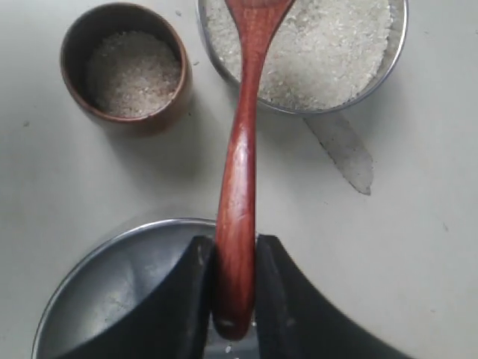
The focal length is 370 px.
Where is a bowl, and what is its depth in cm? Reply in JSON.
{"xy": [116, 18], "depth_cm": 21.3}
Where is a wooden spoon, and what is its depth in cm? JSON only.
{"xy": [258, 18], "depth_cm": 14.9}
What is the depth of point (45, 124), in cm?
26.4
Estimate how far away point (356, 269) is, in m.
0.303
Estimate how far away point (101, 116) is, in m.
0.195
